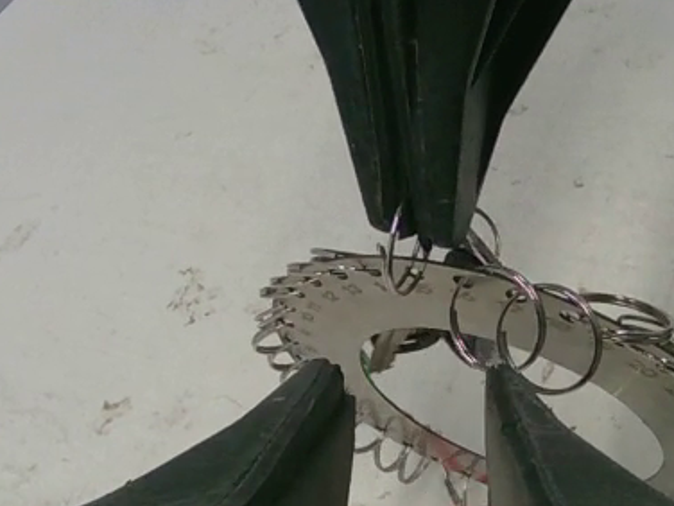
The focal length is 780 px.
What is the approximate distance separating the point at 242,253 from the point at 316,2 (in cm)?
30.0

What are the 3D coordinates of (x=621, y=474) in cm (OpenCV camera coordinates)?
(3.3, 2.6, 8.6)

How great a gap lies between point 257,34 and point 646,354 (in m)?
0.44

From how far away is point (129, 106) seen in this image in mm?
540

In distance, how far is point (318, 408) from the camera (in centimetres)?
11.5

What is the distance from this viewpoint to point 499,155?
398mm

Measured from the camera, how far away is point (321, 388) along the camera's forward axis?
0.12m

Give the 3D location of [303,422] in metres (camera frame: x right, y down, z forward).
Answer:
(-0.004, 0.023, 0.108)

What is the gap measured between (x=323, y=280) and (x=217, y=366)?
223mm

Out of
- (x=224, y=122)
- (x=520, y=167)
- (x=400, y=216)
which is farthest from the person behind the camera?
(x=224, y=122)

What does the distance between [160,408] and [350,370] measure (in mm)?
210

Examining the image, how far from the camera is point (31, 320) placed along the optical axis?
0.45 m

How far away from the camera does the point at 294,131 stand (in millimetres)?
466

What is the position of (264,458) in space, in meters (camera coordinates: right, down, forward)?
(-0.008, 0.025, 0.095)

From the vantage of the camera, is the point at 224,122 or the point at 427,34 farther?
the point at 224,122

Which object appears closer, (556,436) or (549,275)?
(556,436)

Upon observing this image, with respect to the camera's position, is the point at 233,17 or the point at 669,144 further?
the point at 233,17

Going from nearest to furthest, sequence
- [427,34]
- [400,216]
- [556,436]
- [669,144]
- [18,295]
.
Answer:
[556,436], [427,34], [400,216], [669,144], [18,295]

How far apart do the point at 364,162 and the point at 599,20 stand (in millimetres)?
343

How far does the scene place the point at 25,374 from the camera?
1.385ft

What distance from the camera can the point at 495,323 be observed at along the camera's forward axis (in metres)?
0.16

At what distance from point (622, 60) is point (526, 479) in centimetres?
37.3

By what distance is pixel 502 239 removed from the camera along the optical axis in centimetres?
36.5
